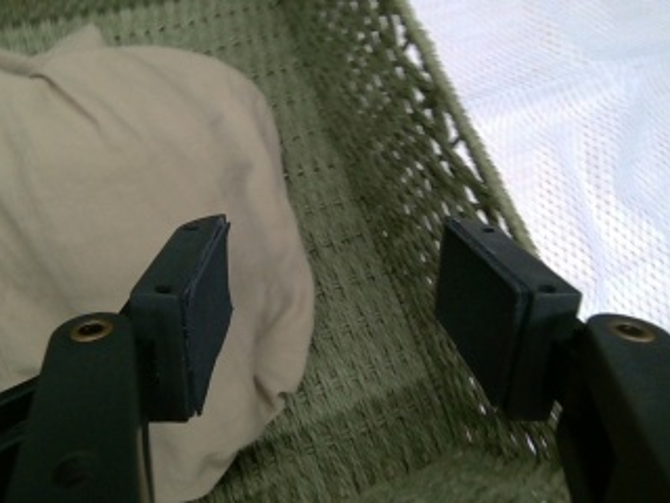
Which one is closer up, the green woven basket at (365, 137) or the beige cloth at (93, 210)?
the beige cloth

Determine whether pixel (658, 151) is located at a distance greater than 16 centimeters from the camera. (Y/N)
Y

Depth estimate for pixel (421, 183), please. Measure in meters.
0.223 meters

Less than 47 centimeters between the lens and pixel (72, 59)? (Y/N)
Y

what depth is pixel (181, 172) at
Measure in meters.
0.200 meters

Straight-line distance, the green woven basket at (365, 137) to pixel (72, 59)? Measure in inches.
6.0 inches

